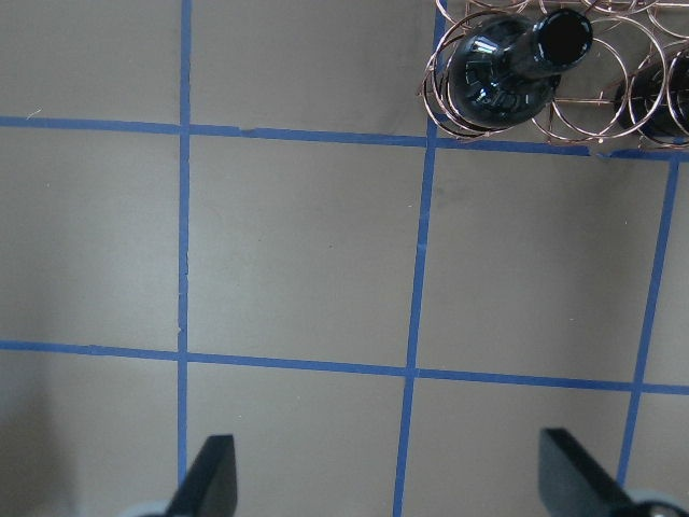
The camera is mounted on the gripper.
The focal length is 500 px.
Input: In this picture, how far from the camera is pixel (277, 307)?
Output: Around 52.4 cm.
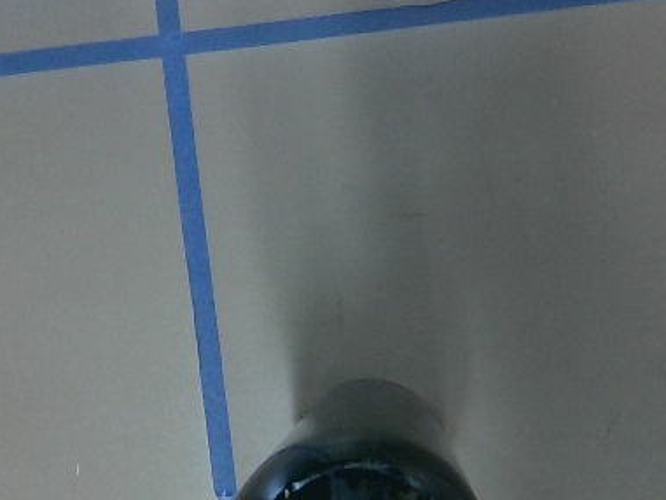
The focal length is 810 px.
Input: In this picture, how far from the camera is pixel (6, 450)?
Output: Around 36.0 cm.
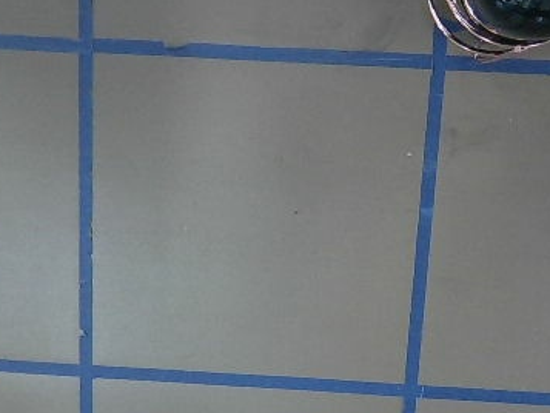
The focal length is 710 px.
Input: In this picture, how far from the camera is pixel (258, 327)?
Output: Around 52.8 cm.
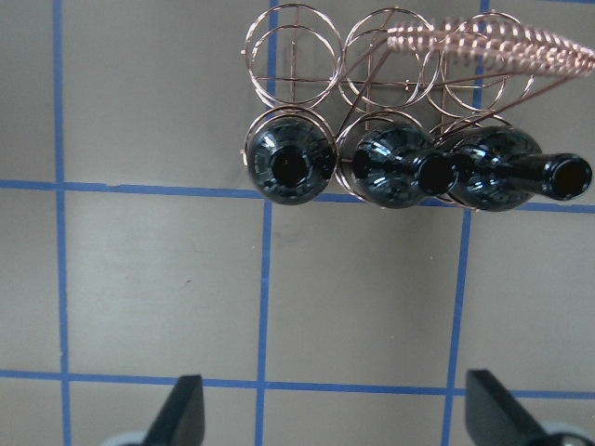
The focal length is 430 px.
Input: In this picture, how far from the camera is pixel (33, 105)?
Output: Around 49.2 cm.
